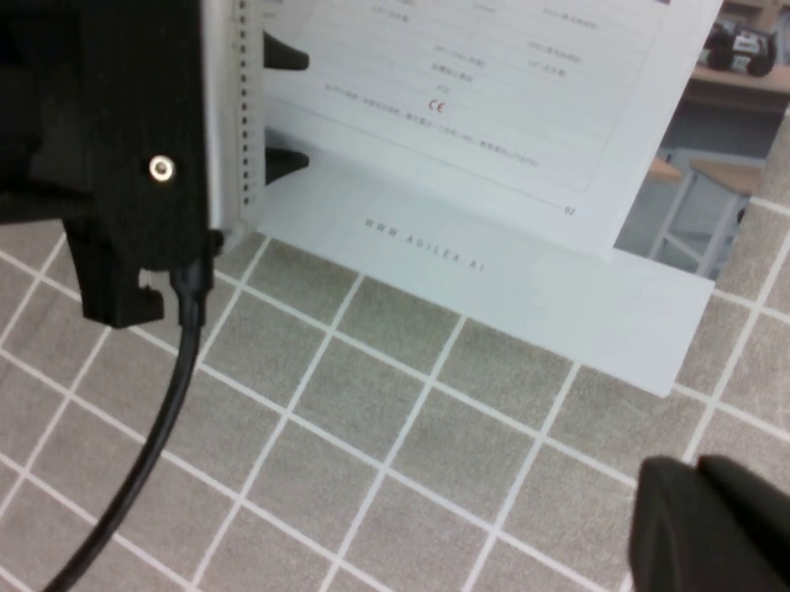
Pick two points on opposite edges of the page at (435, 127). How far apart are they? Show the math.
Actual span ≈ 16.4 cm
Edge pixels: (272, 127), (665, 127)
Span in the image = 665 - 272 = 393 px
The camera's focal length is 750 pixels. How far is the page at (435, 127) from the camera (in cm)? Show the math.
Depth = focal length * actual span / span in the image = 750 * 16.4 / 393 = 31.3 cm
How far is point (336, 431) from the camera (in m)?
0.307
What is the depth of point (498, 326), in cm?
29.4
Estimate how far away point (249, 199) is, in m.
0.187
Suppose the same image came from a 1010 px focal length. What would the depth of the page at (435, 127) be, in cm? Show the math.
Depth = focal length * actual span / span in the image = 1010 * 16.4 / 393 = 42.1 cm
